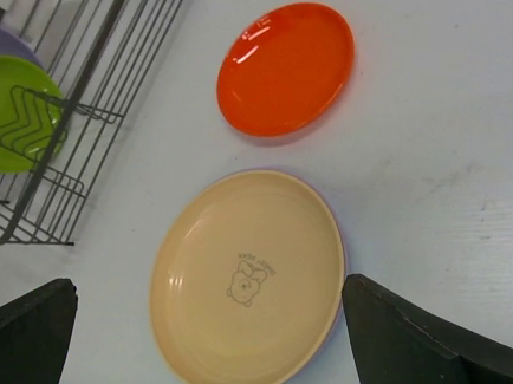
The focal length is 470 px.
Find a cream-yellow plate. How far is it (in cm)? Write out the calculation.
Pixel: (249, 268)
Endpoints: (168, 363), (326, 205)
Apparent size = √((326 - 168)² + (363 - 205)²) = 223 px
Real size ≈ 19.7 cm
Distance = focal length × real size / apparent size = 470 × 19.7 / 223 = 41.5 cm
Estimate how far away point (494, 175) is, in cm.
35.6
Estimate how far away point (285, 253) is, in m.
0.404
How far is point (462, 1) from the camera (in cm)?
40.7
